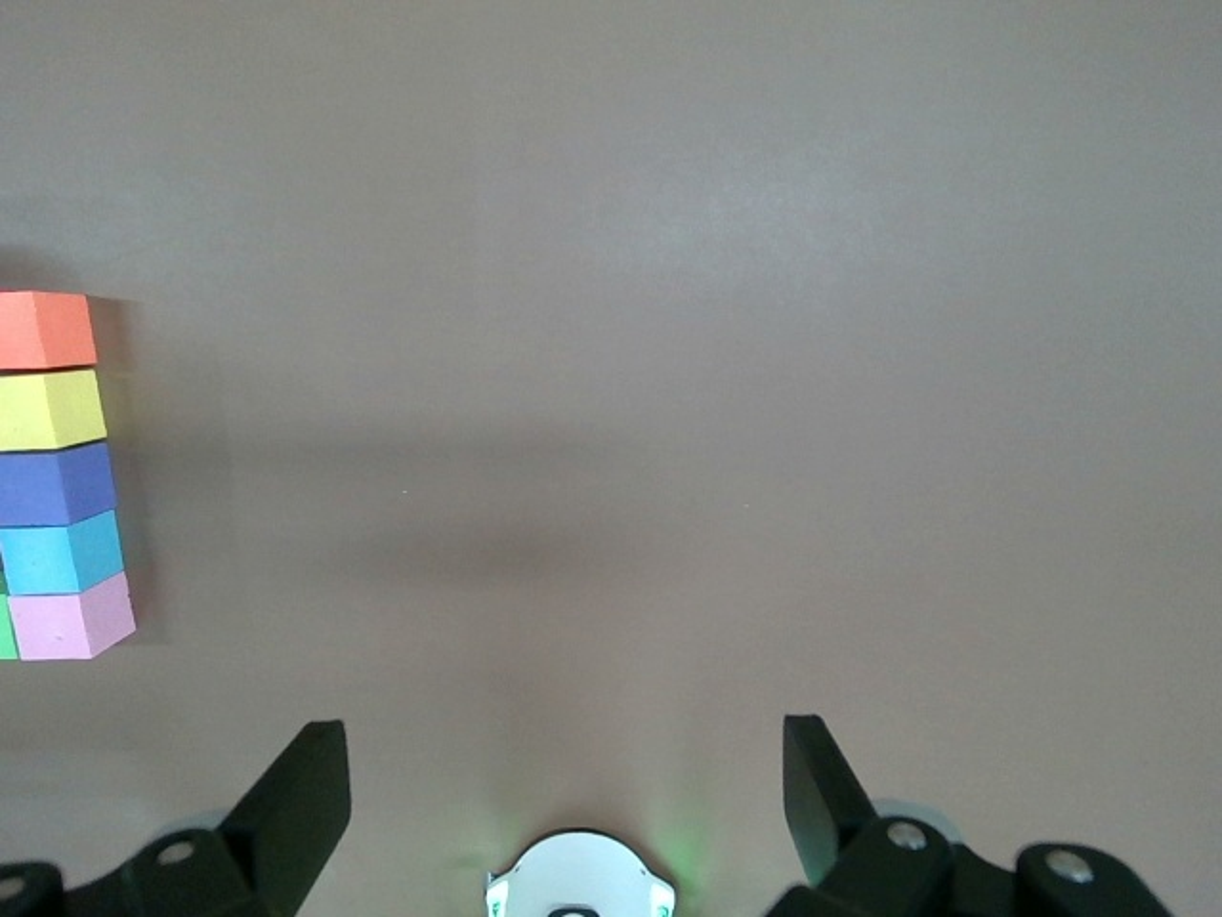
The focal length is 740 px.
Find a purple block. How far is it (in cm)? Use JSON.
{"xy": [79, 625], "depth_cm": 63.1}
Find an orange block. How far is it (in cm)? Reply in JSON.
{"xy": [44, 325], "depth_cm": 59.0}
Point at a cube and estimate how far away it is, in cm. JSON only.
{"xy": [48, 488], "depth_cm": 60.6}
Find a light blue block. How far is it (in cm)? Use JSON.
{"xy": [58, 558], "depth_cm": 61.8}
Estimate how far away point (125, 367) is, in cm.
64.7
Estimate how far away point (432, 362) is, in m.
0.642
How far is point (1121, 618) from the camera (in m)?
0.678
